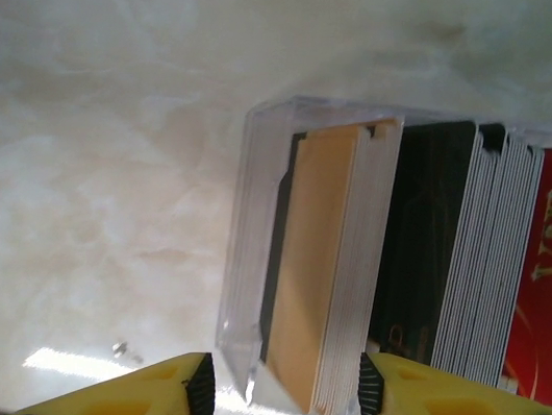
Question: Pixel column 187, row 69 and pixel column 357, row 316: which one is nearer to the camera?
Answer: Pixel column 357, row 316

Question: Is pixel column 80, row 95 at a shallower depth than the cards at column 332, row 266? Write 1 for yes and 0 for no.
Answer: 0

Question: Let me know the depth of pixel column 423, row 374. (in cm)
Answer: 7.6 cm

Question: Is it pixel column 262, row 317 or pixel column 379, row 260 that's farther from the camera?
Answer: Pixel column 262, row 317

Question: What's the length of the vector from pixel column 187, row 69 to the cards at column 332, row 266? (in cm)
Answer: 10.6 cm

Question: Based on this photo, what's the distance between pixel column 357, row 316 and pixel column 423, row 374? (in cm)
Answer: 4.2 cm

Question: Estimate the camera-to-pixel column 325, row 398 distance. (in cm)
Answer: 12.0 cm

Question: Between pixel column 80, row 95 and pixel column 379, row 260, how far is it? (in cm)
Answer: 14.1 cm

